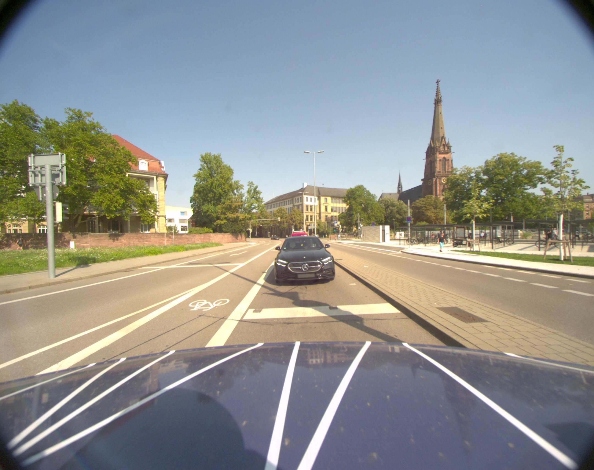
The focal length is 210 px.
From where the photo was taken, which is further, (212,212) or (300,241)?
(212,212)

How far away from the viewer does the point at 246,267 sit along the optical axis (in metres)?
11.4

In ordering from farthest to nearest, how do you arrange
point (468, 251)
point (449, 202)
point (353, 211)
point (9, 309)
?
point (353, 211)
point (449, 202)
point (468, 251)
point (9, 309)

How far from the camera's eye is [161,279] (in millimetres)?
8956

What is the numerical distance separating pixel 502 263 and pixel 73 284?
19.3m

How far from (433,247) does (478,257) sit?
1139 centimetres

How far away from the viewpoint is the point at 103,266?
12348mm

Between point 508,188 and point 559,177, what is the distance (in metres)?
52.5

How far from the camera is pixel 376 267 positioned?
9714 mm

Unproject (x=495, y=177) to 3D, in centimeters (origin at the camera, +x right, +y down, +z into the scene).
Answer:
(4640, -1410, 4896)

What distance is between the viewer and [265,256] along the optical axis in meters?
16.9

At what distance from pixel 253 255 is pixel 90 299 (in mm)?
11501

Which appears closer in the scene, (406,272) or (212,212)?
(406,272)

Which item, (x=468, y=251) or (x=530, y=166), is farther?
(x=530, y=166)

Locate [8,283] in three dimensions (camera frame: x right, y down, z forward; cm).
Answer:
(-1138, 181, 820)

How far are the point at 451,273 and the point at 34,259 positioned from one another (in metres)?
22.7

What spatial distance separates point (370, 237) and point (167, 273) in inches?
1236

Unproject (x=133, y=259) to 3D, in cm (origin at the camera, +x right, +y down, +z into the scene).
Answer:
(-1220, 163, 1548)

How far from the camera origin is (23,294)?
23.5 feet

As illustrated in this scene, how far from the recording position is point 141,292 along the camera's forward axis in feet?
22.1

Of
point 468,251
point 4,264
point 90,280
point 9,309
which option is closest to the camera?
point 9,309

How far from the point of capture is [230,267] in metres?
11.6

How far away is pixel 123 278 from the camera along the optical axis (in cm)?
954
